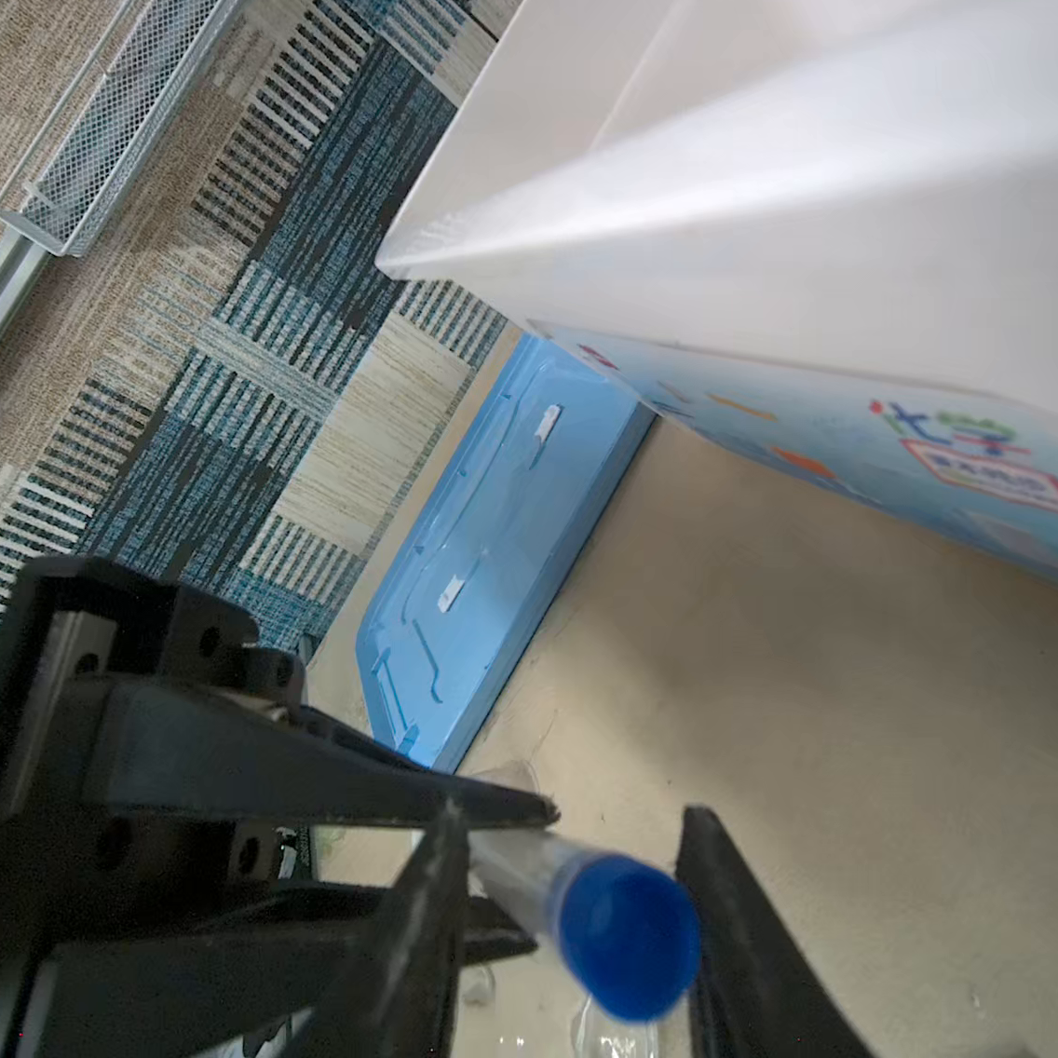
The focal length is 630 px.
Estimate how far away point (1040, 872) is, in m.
0.150
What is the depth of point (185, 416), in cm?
65.8
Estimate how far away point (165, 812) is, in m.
0.108
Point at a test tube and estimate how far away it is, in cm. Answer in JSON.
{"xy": [593, 901], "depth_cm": 7.8}
